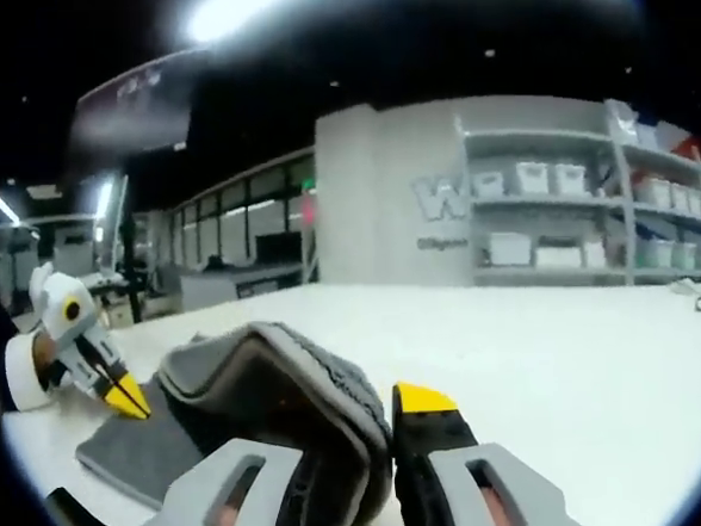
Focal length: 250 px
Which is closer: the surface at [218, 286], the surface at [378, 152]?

the surface at [218, 286]

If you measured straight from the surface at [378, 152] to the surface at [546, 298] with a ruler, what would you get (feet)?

8.3 feet

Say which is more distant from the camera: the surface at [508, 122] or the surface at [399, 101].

the surface at [399, 101]

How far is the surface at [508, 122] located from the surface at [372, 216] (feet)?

6.2 feet

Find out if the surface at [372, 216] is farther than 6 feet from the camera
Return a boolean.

true

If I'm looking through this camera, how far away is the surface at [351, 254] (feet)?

9.0 feet

